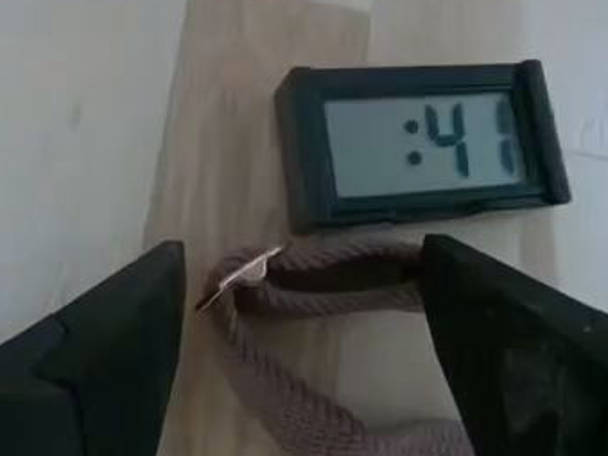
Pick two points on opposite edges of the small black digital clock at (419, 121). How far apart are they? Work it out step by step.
Real size ~ 3.4 cm
Endpoints: (414, 66), (429, 218)
Size in the image = sqrt((429 - 414)**2 + (218 - 66)**2) = 153 px
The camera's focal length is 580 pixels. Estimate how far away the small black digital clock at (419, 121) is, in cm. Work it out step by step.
Depth = focal length * real size / size in the image = 580 * 3.4 / 153 = 12.9 cm
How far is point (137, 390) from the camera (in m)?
0.076
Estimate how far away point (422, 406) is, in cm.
12.8
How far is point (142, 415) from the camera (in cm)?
7.8
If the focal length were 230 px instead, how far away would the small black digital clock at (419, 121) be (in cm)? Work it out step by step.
Depth = focal length * real size / size in the image = 230 * 3.4 / 153 = 5.1 cm
